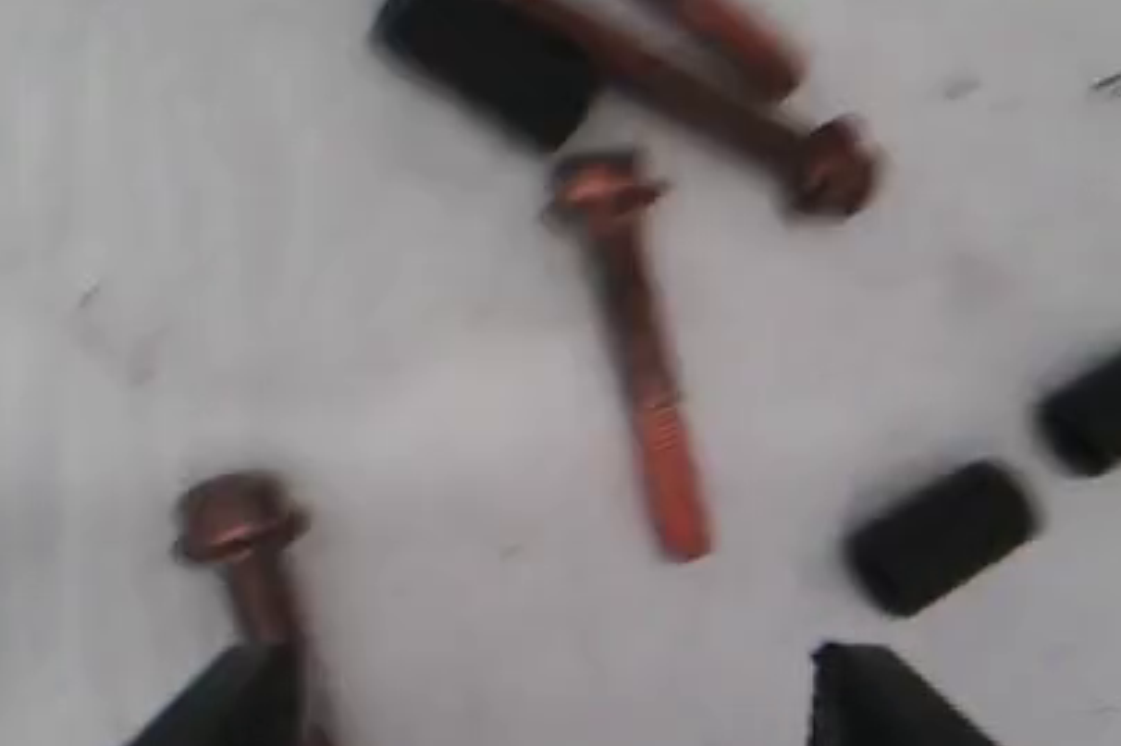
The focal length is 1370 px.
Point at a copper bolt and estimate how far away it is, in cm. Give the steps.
Pixel: (603, 192)
Endpoints: (602, 152), (650, 515)
Apparent span = sqrt((650 - 602)**2 + (515 - 152)**2) = 366 px
Physical span ~ 6.5 cm
Distance from the camera = focal length * physical span / apparent span = 1370 * 6.5 / 366 = 24.3 cm
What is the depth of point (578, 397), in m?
0.24
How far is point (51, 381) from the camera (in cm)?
20.5
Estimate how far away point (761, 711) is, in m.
0.25
